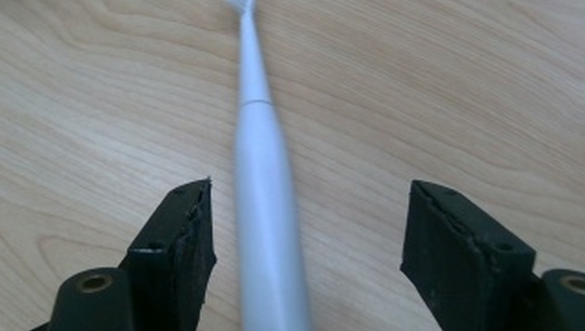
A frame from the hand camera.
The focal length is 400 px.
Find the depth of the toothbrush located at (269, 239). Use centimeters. 14.5 cm
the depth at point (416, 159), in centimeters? 18.2 cm
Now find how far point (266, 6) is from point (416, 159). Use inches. 4.6 in
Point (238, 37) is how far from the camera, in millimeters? 209 mm
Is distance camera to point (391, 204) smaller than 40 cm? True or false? true
